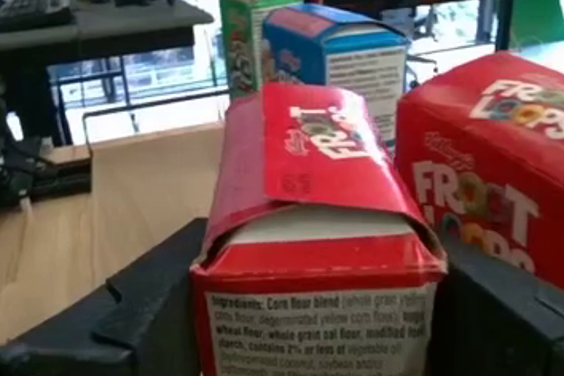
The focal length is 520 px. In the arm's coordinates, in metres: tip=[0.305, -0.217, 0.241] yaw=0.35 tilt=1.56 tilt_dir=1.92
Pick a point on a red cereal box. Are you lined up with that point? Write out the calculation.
Red cereal box: at (316, 244)
Spot straight below the gripper: (313, 237)
Gap right in the picture ≈ -0.002 m
Gap up in the picture ≈ -0.025 m
Picture right, in the arm's axes = (cos(yaw), sin(yaw)) = (cos(0.35), sin(0.35)) = (0.939, 0.343)
Picture up, in the arm's axes = (-sin(yaw), cos(yaw)) = (-0.343, 0.939)
Move = gap right × picture right + gap up × picture up = -0.002 × (0.939, 0.343) + (-0.025) × (-0.343, 0.939) = (0.007, -0.024) m
New position = tip + move = (0.305, -0.217) + (0.007, -0.024) = (0.312, -0.241) m
Distance to move = √(0.007² + (-0.024)²) = 0.025 m
Lined up (within 0.02 m)? 0.025 ≥ 0.02, so no
